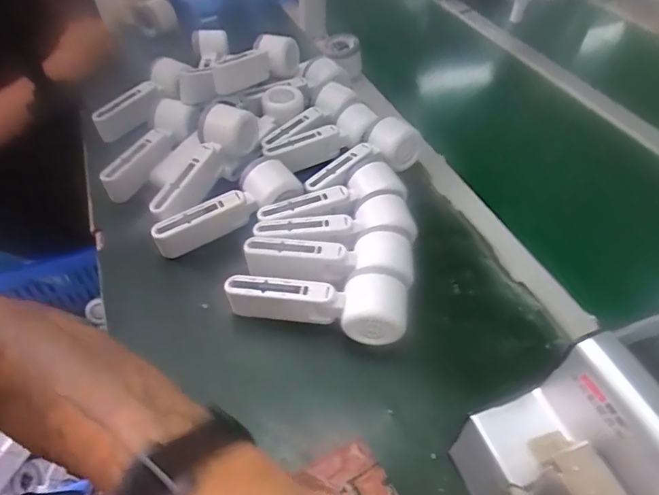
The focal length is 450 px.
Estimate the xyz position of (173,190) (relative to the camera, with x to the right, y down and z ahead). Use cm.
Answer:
(-16.7, -6.1, 48.8)

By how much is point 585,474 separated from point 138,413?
253 mm

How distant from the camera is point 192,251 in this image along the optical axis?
48.4cm

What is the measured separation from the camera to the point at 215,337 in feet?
1.447

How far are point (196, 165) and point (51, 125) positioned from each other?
278 millimetres

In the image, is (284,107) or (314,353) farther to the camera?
(284,107)

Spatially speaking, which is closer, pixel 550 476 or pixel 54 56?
pixel 550 476

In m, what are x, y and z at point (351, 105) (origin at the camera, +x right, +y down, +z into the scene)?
(0.028, -0.182, 0.581)

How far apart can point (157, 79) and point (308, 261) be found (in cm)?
34.8

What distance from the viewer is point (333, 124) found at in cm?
56.9

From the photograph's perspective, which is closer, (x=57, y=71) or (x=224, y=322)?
(x=224, y=322)

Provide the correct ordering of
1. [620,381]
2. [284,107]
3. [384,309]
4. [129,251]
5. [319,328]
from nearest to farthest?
1. [620,381]
2. [384,309]
3. [319,328]
4. [129,251]
5. [284,107]

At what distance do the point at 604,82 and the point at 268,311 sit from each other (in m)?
1.213

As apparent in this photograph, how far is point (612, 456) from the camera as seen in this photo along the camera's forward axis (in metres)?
0.266

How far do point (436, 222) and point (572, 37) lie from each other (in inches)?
36.50

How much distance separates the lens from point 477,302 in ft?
1.516

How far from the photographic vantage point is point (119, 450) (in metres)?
0.230

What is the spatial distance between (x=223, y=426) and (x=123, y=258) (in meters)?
0.291

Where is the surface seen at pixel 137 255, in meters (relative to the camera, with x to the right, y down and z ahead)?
(-0.202, 0.009, 0.478)

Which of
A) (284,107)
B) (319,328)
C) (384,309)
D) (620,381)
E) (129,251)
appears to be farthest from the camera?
(284,107)

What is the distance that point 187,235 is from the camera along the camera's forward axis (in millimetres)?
475

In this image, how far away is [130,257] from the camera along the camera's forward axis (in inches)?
18.78

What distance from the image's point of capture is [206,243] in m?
0.489
